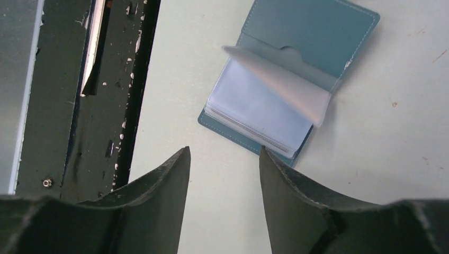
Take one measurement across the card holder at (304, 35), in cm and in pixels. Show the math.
Real size ~ 10.0 cm
Edge pixels: (238, 40), (331, 92)
Apparent size = sqrt((331 - 238)**2 + (92 - 40)**2) = 107 px
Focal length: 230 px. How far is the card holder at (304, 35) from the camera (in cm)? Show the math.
Distance from the camera = focal length * real size / apparent size = 230 * 10.0 / 107 = 21.5 cm
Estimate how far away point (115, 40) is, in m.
0.246
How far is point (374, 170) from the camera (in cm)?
21.6
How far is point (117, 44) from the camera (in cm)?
24.6
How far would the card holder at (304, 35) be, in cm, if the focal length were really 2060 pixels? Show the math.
Distance from the camera = focal length * real size / apparent size = 2060 * 10.0 / 107 = 192.5 cm
